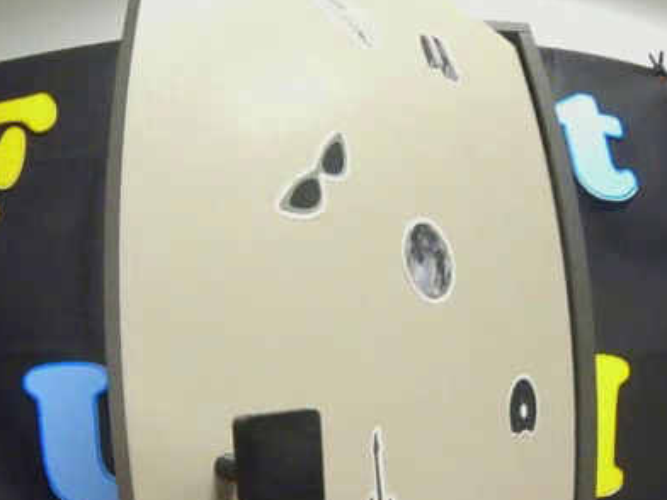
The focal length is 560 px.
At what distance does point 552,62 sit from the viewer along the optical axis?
105.0 centimetres

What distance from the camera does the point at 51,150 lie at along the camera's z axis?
815 mm

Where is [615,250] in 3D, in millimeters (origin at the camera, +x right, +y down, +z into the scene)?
(518, -20, 945)

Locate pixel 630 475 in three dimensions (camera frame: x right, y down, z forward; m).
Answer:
(0.540, 0.432, 0.817)

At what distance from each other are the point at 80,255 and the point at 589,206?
86.7cm

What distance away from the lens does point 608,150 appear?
0.993 meters

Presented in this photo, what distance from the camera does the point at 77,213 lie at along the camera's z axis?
78.3 cm

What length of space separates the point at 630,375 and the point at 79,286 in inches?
36.40

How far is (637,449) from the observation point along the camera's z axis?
2.729 feet

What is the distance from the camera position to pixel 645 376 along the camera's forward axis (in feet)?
2.862

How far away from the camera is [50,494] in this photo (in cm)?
63.7

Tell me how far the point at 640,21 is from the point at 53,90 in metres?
1.281

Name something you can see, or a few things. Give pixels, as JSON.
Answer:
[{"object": "cabinet door", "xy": [322, 286]}]

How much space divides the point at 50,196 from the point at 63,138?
119 millimetres

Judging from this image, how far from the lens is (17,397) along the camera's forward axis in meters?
0.680
